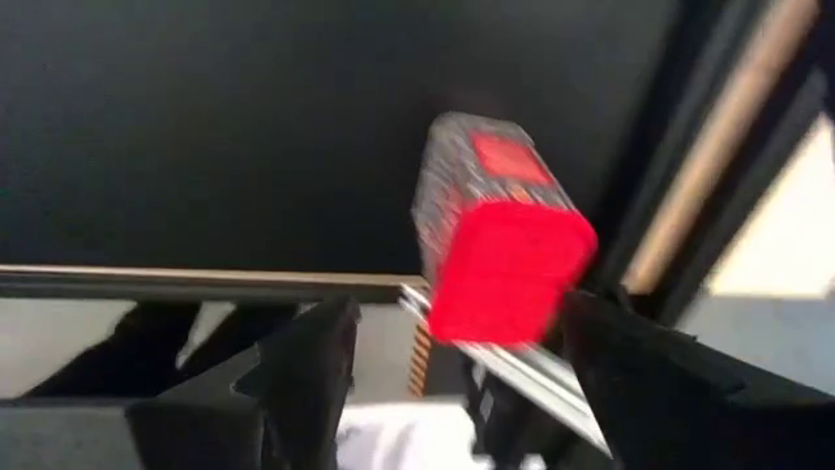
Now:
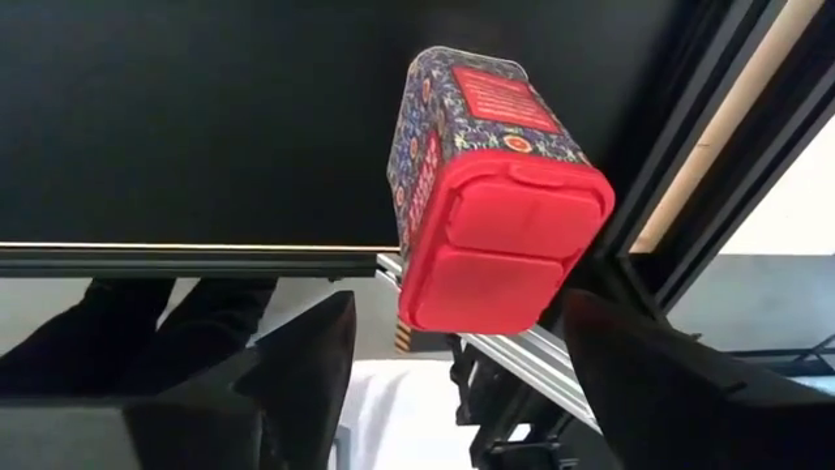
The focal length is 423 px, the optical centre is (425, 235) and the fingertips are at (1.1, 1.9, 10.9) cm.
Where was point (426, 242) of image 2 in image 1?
[448, 267]
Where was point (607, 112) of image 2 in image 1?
[596, 173]
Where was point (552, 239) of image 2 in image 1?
[548, 267]
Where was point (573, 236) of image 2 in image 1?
[564, 265]
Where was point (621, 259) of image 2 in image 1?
[617, 292]
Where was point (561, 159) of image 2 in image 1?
[552, 205]
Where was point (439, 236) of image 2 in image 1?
[458, 263]
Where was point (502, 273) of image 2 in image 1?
[510, 294]
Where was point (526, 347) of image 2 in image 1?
[533, 367]
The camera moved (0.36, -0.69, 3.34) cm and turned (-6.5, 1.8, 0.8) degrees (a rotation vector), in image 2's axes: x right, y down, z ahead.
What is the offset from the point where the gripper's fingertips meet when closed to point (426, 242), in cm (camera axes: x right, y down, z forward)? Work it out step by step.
In image 1: (448, 267)
Lens distortion: small
Without the rotation = (448, 267) rotated by (6.5, -1.8, -0.8) degrees = (435, 219)
Parallax in y = 219 − 242 = -23 px
Pixels from centre = 219 − 235 = -16 px
Depth = (focal length × move down − pixels from centre × move ahead) / parallax = (423 × (-0.69) − (-16) × 3.34) / (-23) = (-291.87 − (-53.44)) / (-23) = -238.43 / (-23) = 10.4 cm
Right of the camera = (x − centre x) × depth / focal length = (426 − 425) × 10.4 / 423 = 0.0 cm
Down from the camera = (y − centre y) × depth / focal length = (242 − 235) × 10.4 / 423 = 0.2 cm
Offset = (right, down, depth) − fingertips = (0.0, 0.2, 10.4) − (1.1, 1.9, 10.9) = (-1.1, -1.7, -0.5) cm
Would closing now pinch that exact spot? maybe
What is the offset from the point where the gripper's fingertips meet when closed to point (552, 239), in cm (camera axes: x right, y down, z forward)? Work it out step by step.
In image 1: (548, 267)
Lens distortion: small
Without the rotation = (548, 267) rotated by (6.5, -1.8, -0.8) degrees = (534, 217)
Parallax in y = 217 − 239 = -22 px
Pixels from centre = 217 − 235 = -18 px
Depth = (focal length × move down − pixels from centre × move ahead) / parallax = (423 × (-0.69) − (-18) × 3.34) / (-22) = (-291.87 − (-60.12)) / (-22) = -231.75 / (-22) = 10.5 cm
Right of the camera = (x − centre x) × depth / focal length = (552 − 425) × 10.5 / 423 = 3.2 cm
Down from the camera = (y − centre y) × depth / focal length = (239 − 235) × 10.5 / 423 = 0.1 cm
Offset = (right, down, depth) − fingertips = (3.2, 0.1, 10.5) − (1.1, 1.9, 10.9) = (2.1, -1.8, -0.4) cm
Would closing now pinch that exact spot? maybe
